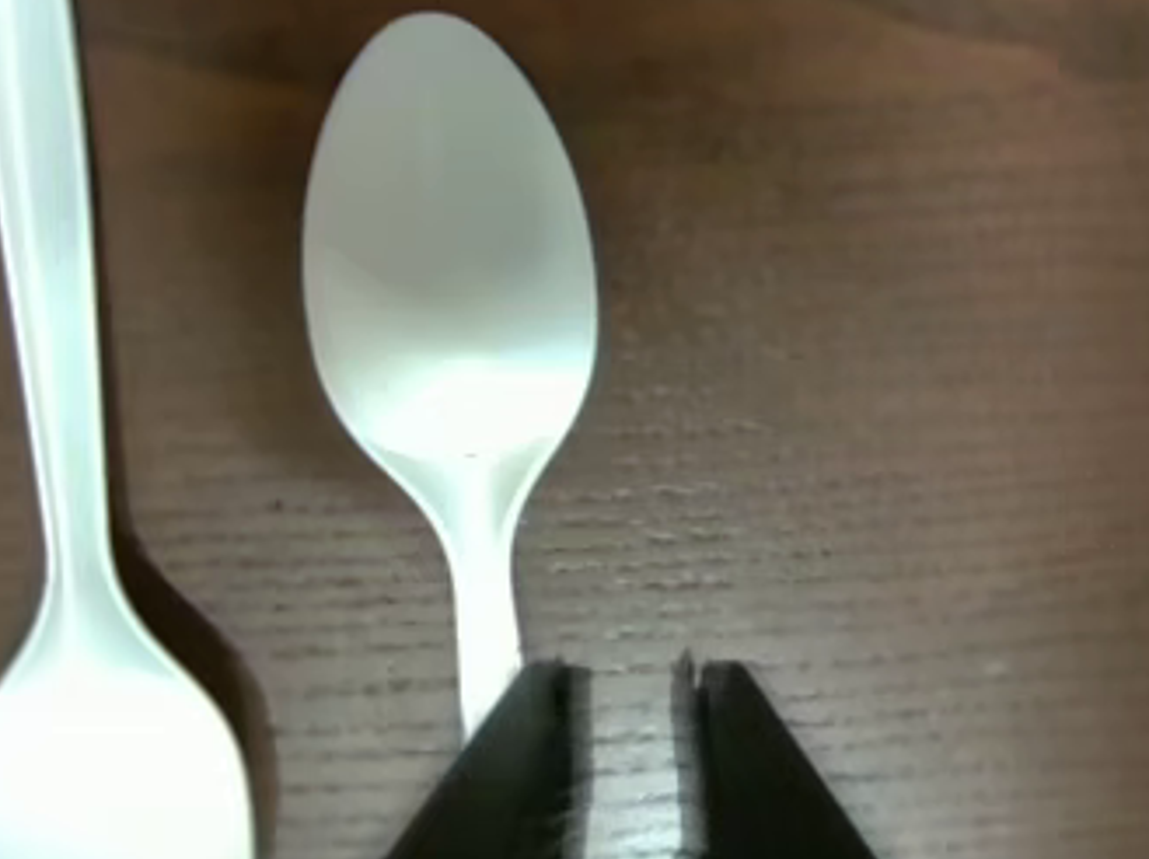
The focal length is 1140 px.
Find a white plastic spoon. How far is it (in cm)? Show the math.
Location: (445, 242)
Edge pixels: (323, 373), (588, 373)
Apparent span = 588 - 323 = 265 px
True span: about 3.5 cm
Distance from the camera = focal length * true span / apparent span = 1140 * 3.5 / 265 = 15.1 cm
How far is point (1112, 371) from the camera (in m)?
0.161
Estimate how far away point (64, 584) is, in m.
0.148
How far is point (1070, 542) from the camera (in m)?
0.164
